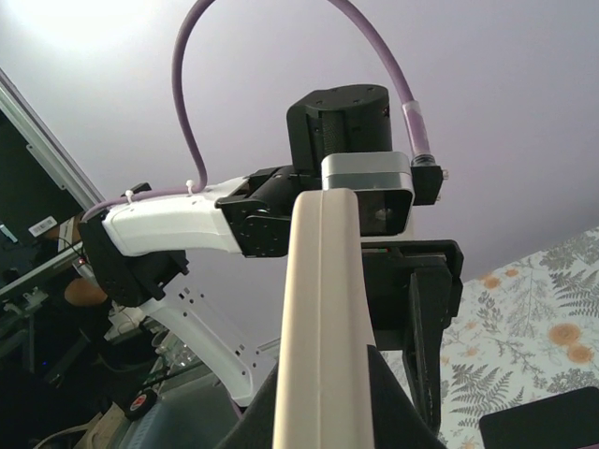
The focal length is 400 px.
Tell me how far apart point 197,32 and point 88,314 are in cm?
124.5

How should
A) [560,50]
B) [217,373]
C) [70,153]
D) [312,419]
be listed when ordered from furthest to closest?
[70,153]
[560,50]
[217,373]
[312,419]

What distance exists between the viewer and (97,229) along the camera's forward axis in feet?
1.459

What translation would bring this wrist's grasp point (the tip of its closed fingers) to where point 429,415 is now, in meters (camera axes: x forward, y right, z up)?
(0.083, 0.051, -0.052)

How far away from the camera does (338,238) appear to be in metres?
0.070

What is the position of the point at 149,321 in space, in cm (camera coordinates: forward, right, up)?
(142.5, -51.8, -33.6)

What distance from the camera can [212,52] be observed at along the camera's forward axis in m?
0.686

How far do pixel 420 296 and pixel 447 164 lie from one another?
0.576 m

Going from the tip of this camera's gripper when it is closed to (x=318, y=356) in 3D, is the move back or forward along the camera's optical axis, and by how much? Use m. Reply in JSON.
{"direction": "back", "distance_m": 0.041}

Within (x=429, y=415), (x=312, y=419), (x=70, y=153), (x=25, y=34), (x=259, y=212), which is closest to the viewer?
(x=312, y=419)

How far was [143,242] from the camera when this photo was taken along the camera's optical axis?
44.0 cm

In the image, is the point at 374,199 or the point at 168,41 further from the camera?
the point at 168,41

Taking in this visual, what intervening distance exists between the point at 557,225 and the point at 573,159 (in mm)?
130

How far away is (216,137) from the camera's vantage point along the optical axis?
747 millimetres

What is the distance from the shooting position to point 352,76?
0.676m

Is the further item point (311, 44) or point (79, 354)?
point (79, 354)

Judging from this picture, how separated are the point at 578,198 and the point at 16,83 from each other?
1.046m

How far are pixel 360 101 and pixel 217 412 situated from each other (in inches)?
29.58

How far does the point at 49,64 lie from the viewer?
0.725m

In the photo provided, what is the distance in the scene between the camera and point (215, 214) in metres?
0.351

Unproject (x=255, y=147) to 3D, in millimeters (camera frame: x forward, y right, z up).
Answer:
(745, -78, 141)

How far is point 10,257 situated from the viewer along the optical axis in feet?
11.663

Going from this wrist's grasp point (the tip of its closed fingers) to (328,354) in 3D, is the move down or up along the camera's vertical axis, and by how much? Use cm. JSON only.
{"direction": "up", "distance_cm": 1.7}

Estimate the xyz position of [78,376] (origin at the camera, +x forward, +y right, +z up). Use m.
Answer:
(3.095, -1.653, -1.140)

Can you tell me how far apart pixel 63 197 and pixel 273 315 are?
531 millimetres

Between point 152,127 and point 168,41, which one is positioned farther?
point 152,127

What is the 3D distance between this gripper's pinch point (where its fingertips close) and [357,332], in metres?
0.043
